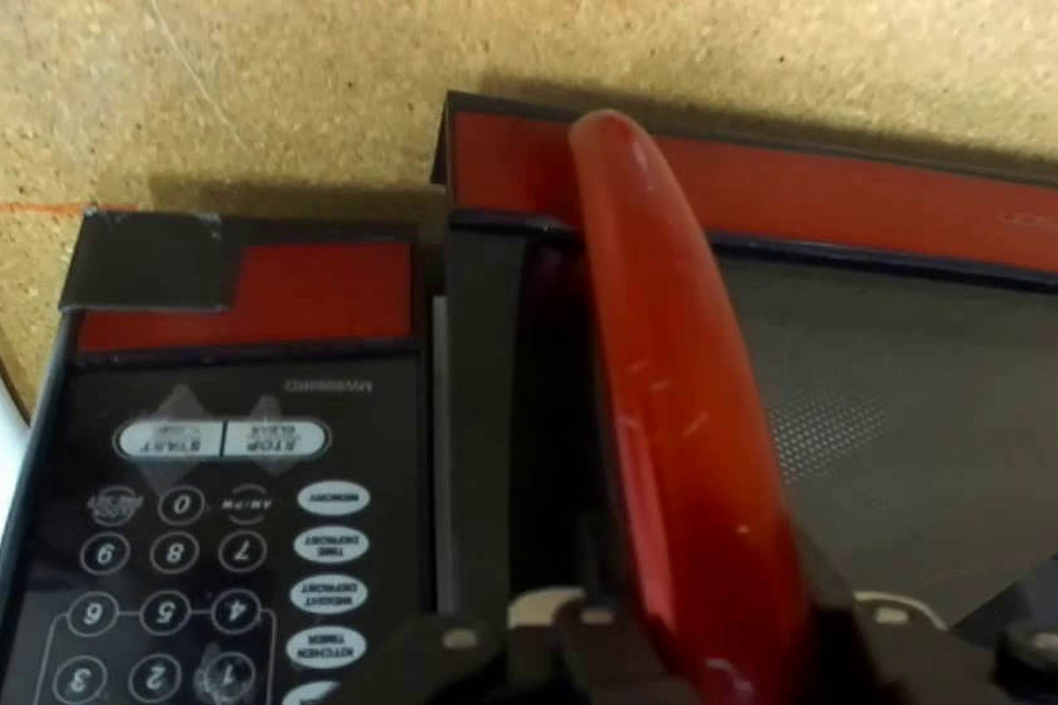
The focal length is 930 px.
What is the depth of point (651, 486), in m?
0.14
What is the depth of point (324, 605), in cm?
21.4
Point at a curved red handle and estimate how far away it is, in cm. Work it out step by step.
Position in the image: (698, 472)
Edges: (616, 456), (766, 423)
Size in pixels = √((766 - 616)² + (456 - 423)²) = 154 px
True size ≈ 2.6 cm
Distance from the camera = focal length × true size / size in pixels = 930 × 2.6 / 154 = 15.7 cm
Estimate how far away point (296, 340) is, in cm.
25.3
